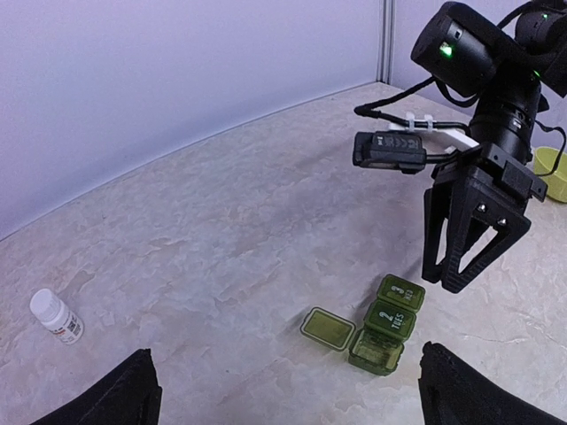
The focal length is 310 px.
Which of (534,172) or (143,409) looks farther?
(534,172)

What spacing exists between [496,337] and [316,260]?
0.657 ft

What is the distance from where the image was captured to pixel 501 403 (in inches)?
2.07

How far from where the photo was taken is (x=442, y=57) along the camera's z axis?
7.92 inches

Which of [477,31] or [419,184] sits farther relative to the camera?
[419,184]

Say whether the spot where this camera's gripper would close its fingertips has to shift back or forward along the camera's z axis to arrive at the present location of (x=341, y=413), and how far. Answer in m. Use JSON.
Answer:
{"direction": "forward", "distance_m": 0.109}

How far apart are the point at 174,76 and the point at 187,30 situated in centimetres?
8.5

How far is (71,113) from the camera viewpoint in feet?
1.322

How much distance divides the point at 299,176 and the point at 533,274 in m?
0.335

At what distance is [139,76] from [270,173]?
0.277m

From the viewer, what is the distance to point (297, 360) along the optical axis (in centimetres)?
24.1

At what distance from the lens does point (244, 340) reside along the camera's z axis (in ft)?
0.845

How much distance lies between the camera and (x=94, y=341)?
0.830ft

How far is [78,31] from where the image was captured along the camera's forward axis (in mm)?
343

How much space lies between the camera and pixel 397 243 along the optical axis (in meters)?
0.331

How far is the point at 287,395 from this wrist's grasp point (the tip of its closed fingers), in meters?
0.154

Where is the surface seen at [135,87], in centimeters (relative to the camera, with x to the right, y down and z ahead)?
(-24.8, -20.9, 45.2)

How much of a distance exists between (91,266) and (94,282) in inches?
1.17

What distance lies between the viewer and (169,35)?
1.444 feet

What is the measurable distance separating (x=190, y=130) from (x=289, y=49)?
0.267m

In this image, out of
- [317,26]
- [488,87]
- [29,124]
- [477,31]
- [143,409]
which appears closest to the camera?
[143,409]

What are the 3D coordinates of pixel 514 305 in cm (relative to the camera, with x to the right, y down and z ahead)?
(23.6, 9.5, 25.2)

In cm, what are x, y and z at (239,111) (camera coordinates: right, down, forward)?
(-9.1, -20.6, 60.6)

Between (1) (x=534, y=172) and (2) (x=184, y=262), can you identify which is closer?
(2) (x=184, y=262)

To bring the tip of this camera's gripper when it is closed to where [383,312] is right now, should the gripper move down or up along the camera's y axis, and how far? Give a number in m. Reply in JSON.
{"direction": "down", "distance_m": 0.032}

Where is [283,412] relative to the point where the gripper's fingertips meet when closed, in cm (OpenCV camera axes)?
(-0.2, 10.2, 11.3)

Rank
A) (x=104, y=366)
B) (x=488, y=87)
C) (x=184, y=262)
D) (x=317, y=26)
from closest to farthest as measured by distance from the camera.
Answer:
(x=488, y=87) → (x=104, y=366) → (x=184, y=262) → (x=317, y=26)
